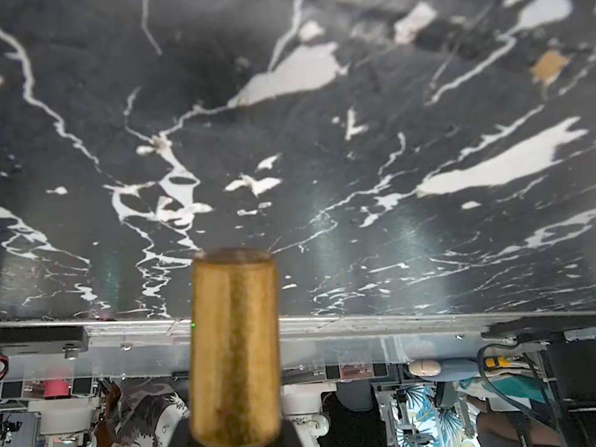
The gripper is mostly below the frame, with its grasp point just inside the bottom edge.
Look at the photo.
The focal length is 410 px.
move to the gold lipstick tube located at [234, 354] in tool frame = Left 0.2 cm, then up 3.2 cm, then back 0.6 cm.
